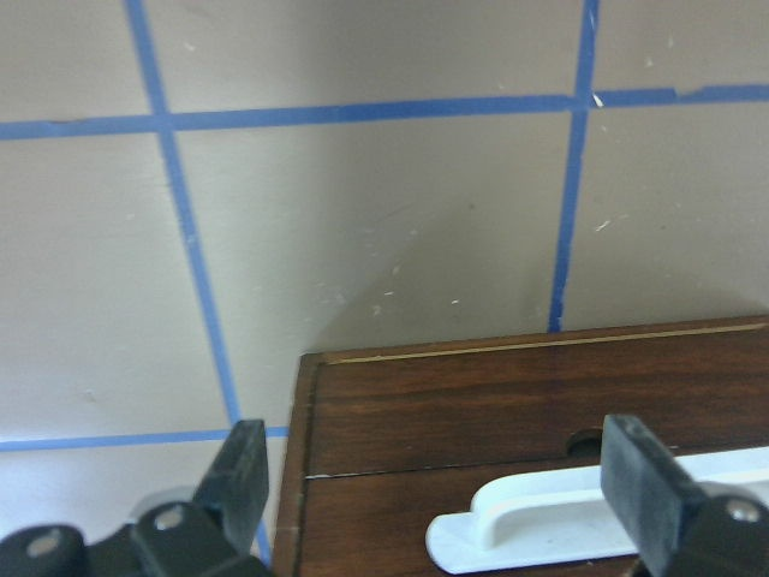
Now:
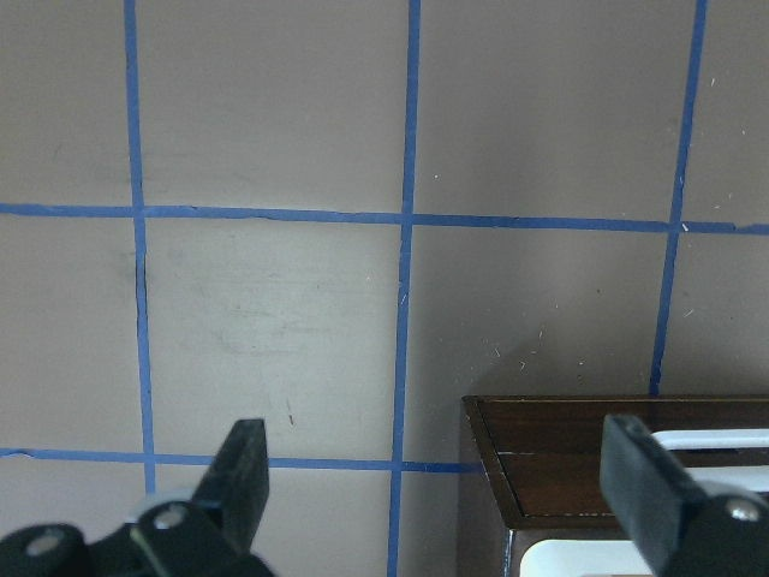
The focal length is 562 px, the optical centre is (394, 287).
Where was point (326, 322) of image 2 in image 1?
[88, 281]
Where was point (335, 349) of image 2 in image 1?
[113, 313]
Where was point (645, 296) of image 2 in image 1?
[540, 207]
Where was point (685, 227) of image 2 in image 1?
[598, 101]
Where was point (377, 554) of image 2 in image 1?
hidden
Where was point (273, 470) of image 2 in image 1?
[81, 453]
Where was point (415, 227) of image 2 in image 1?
[179, 135]
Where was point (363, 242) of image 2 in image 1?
[106, 164]
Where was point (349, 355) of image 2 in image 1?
[133, 319]
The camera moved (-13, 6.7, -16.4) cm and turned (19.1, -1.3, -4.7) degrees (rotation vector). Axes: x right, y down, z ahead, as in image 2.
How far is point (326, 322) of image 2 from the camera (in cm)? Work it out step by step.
Match in image 1: (88, 281)
Lens distortion: small
Corrected for the turn = (88, 281) rotated by (-19.1, 1.3, 4.7) degrees = (84, 447)
Shift in x = 84 − 326 = -242 px
Pixels from centre = 84 − 394 = -310 px
Depth = (focal length × move right − pixels from centre × move ahead) ÷ shift = (562 × (-13) − (-310) × (-16.4)) ÷ (-242) = (-7306 − 5084) ÷ (-242) = -12390 ÷ (-242) = 51.2 cm
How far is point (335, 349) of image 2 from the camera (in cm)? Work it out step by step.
Match in image 1: (113, 313)
Lens distortion: small
Corrected for the turn = (113, 313) rotated by (-19.1, 1.3, 4.7) degrees = (101, 484)
Shift in x = 101 − 335 = -234 px
Pixels from centre = 101 − 394 = -293 px
Depth = (focal length × move right − pixels from centre × move ahead) ÷ shift = (562 × (-13) − (-293) × (-16.4)) ÷ (-234) = (-7306 − 4805.2) ÷ (-234) = -12111.2 ÷ (-234) = 51.8 cm
